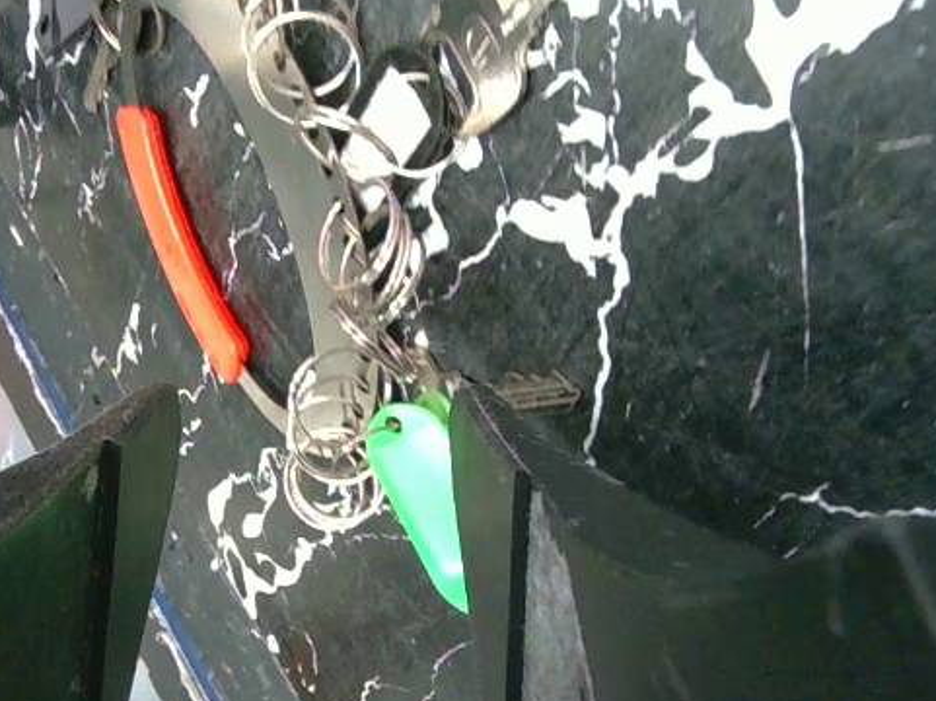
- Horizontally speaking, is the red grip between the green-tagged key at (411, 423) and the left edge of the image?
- Yes.
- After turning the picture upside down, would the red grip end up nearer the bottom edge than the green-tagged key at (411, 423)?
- Yes.
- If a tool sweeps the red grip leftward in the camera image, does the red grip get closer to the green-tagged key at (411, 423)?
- No.
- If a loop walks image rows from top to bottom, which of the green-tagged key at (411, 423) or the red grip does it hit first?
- The red grip.
